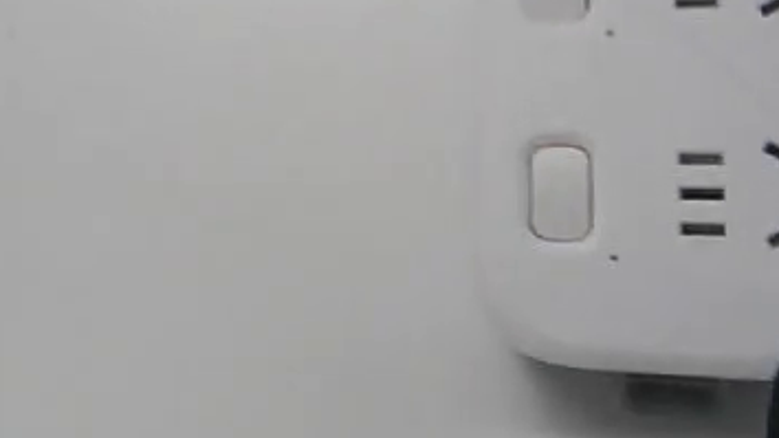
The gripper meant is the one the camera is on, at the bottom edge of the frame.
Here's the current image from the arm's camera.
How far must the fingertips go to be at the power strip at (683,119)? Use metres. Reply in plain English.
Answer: The distance from the fingertips to the power strip at (683,119) is 0.107 meters.
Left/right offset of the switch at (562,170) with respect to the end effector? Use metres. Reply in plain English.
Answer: Laterally, the switch at (562,170) lies away from the gripper tips by 0.041 meters right.
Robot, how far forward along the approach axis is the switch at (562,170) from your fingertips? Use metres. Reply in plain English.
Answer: For the fingertips to be even with the switch at (562,170), the arm must advance 0.089 meters.
